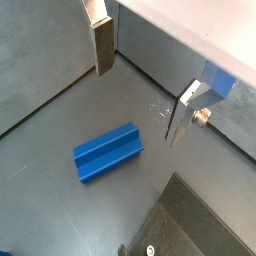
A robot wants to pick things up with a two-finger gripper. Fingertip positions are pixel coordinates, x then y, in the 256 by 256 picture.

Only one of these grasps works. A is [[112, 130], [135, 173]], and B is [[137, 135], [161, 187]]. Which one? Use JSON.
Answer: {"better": "A", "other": "finger_hits_object"}

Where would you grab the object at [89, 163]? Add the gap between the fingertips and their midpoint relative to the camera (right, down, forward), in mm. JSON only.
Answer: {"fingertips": [[105, 130], [119, 185]], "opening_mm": 79, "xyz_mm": [-21, 32, 252]}

